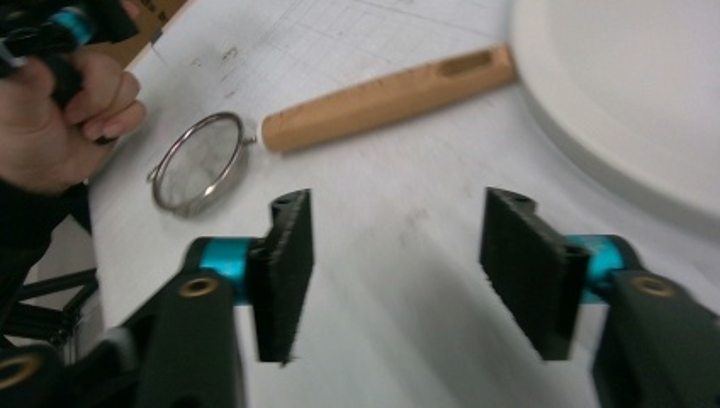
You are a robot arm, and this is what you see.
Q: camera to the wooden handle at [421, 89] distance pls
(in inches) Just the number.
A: 6.0
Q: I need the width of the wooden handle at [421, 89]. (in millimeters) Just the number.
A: 18
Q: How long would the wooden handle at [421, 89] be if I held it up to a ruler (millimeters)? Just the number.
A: 117
